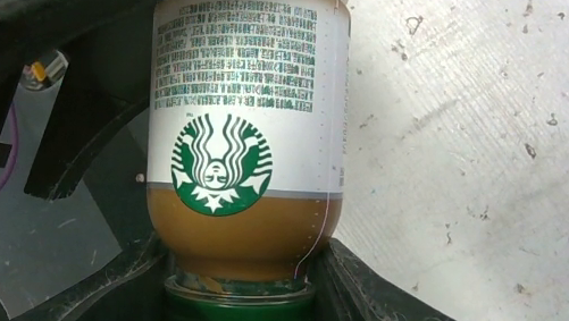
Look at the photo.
1. Which is the closer of the two, the surface at x=323, y=70 or the surface at x=562, y=269?
The surface at x=323, y=70 sits closer.
2. Estimate the true distance between the surface at x=3, y=102 and the surface at x=168, y=76. Round it.
~3 in
3. Let me know the depth of the surface at x=142, y=265. Round it.
About 4 in from the camera.
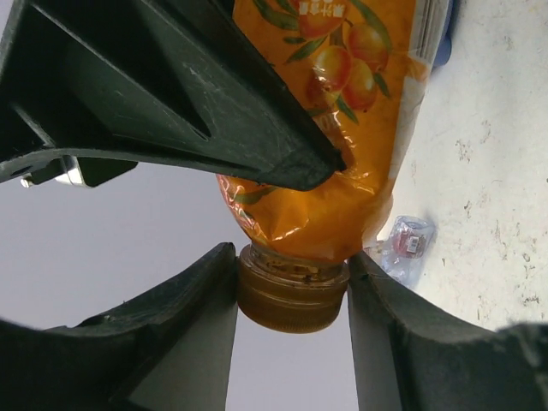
4. Which is the closer of the two, the surface at x=22, y=235 or the surface at x=247, y=179?
The surface at x=247, y=179 sits closer.
5. Estimate the true distance between the surface at x=22, y=235 and the surface at x=372, y=62. Round it.
~31 in
6. Let me know the depth of the surface at x=110, y=112. Round it.
About 4 in from the camera.
